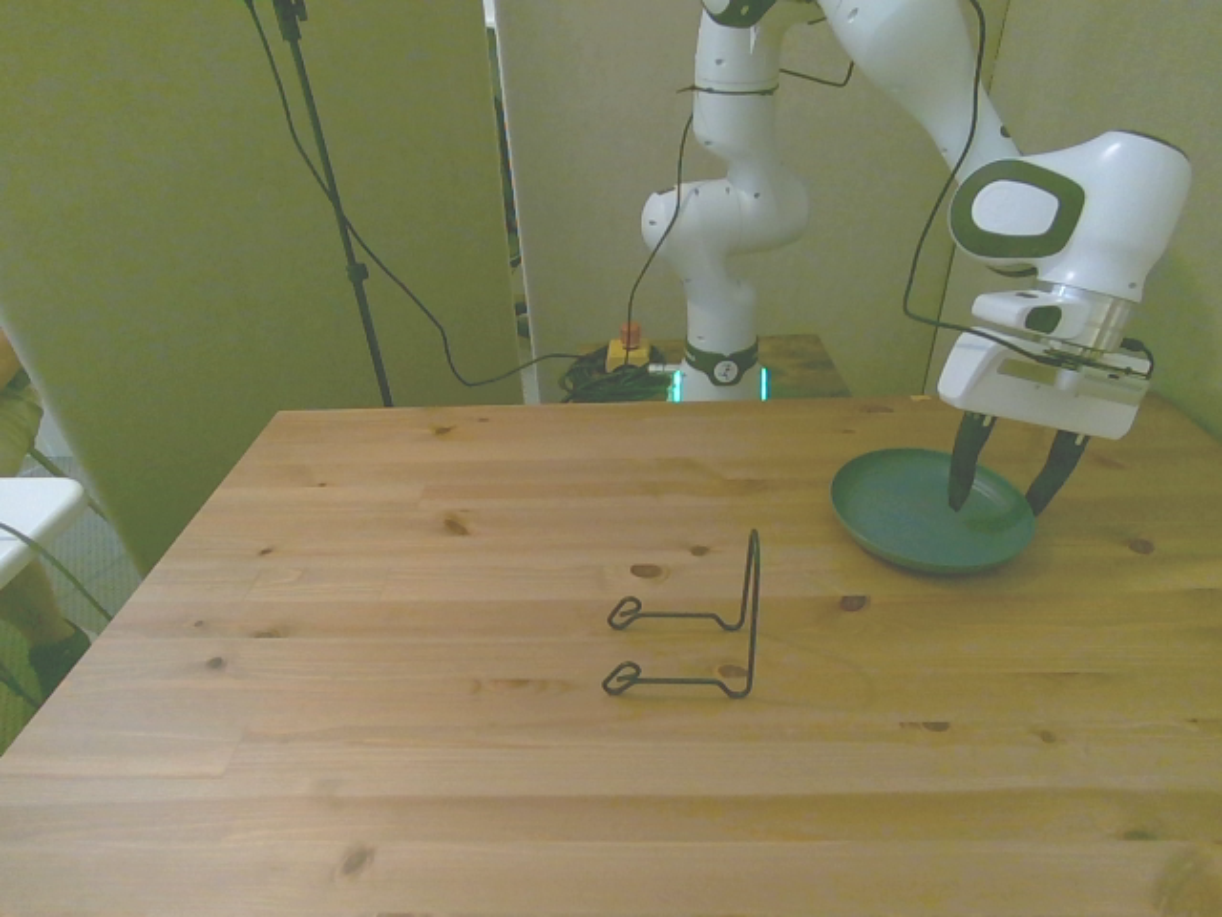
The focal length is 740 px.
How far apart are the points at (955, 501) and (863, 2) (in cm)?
48.2
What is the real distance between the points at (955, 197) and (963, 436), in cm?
22.2
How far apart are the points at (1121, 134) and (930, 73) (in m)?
0.20
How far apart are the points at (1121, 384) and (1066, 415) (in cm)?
6.0
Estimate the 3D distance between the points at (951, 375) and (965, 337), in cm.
3.7
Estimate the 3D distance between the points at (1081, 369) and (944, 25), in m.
0.35
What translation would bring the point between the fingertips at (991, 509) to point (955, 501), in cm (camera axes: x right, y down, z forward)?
-4.5, -0.9, -1.9
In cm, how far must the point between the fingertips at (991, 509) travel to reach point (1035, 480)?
5.3
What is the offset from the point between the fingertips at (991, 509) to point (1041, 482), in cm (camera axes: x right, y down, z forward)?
4.7, -2.7, -0.5
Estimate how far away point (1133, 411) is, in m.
0.70
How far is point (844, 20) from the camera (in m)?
0.72
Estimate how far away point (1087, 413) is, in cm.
69.4
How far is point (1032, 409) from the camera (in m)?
0.68
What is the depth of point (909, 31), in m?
0.70
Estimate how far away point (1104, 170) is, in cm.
61.9
